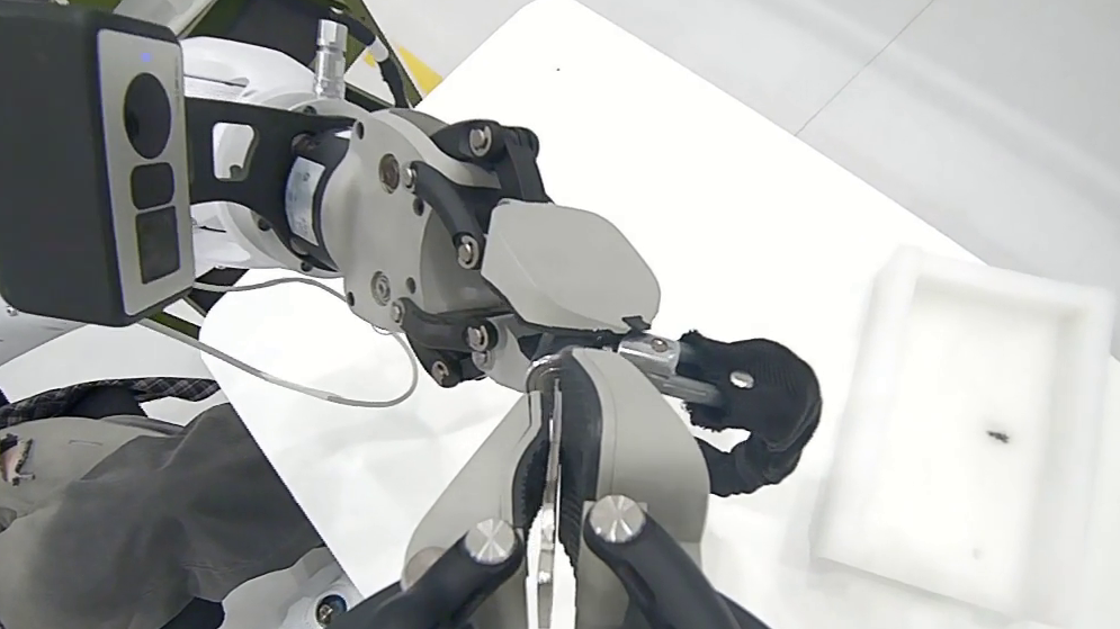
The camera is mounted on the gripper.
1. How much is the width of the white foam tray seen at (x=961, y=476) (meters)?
Approximately 0.174 meters.
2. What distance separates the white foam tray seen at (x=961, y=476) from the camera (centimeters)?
Approximately 40.2 centimeters.
